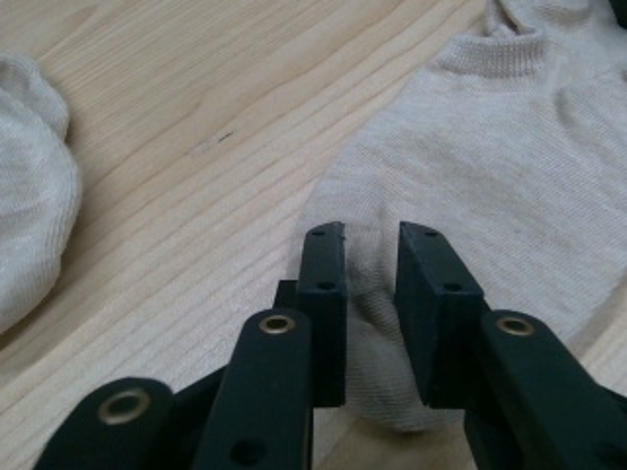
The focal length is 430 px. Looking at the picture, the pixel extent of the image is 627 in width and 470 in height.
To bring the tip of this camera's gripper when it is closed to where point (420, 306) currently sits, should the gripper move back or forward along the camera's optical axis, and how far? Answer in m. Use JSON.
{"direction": "back", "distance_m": 0.034}

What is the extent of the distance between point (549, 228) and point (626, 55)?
76mm

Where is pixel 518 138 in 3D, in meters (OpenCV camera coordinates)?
(0.055, -0.026, 0.112)

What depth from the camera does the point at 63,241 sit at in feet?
0.39

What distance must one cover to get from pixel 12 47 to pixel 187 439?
209 millimetres

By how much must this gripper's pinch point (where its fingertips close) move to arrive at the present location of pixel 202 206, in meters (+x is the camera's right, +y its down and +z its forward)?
(-0.049, -0.017, 0.023)

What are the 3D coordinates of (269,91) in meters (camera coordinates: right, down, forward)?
(-0.016, -0.053, 0.158)

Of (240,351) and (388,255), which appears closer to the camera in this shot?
(240,351)

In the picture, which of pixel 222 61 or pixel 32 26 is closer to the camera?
pixel 222 61

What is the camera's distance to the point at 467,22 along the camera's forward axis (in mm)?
162

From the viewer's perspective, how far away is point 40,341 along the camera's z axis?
12.1 cm

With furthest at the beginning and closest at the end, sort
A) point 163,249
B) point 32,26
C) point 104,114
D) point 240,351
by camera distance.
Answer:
1. point 32,26
2. point 104,114
3. point 163,249
4. point 240,351

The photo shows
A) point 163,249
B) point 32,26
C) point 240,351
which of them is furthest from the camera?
point 32,26

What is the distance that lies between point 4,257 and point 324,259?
101mm

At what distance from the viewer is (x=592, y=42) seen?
0.14 metres

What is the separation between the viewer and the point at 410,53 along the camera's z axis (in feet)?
0.52

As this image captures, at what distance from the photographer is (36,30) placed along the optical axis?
7.80 inches

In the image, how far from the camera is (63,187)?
0.424 feet

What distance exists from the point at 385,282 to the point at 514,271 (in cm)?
3.0

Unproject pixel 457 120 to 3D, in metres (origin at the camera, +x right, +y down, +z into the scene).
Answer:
(0.042, -0.033, 0.121)

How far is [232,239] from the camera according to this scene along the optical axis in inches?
5.06

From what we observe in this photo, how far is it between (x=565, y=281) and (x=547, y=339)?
0.117 feet

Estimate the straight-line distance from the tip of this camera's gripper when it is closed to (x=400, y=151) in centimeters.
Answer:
3.3

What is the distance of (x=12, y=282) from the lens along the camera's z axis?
0.11 m

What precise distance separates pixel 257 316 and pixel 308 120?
95 millimetres

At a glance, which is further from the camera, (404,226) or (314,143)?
(314,143)

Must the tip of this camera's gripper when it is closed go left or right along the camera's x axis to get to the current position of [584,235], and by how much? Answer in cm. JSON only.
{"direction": "right", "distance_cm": 4.9}
